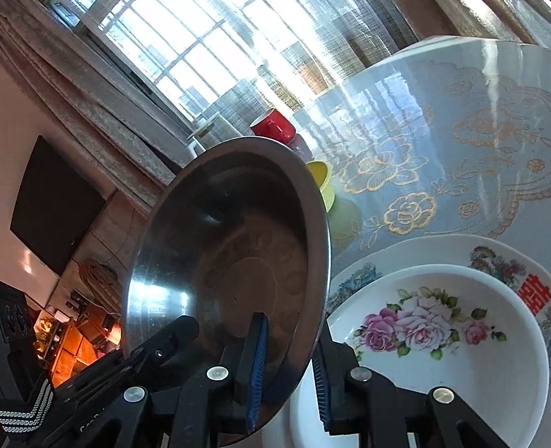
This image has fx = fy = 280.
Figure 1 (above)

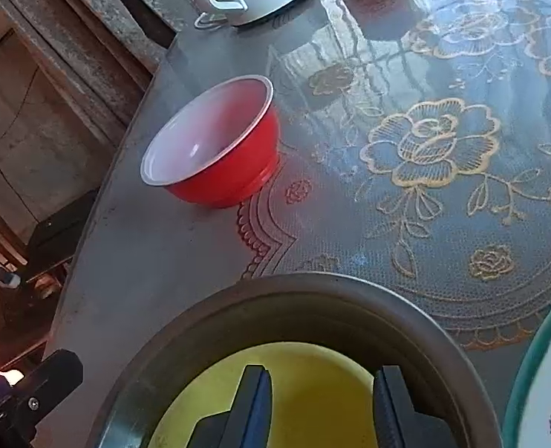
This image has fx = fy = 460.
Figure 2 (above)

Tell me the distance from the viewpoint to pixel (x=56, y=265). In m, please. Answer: About 1.334 meters
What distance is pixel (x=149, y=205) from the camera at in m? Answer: About 0.407 meters
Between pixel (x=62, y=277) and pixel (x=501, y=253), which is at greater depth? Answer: Pixel (x=62, y=277)
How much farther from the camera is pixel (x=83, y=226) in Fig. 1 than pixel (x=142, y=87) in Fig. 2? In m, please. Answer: 0.234 meters
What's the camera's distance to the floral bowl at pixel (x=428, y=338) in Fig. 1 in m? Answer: About 0.141 meters
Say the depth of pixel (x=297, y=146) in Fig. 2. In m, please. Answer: About 0.343 meters
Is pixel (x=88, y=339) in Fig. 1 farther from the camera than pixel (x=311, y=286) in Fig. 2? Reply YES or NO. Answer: YES
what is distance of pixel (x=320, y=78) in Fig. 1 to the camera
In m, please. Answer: About 0.985 meters
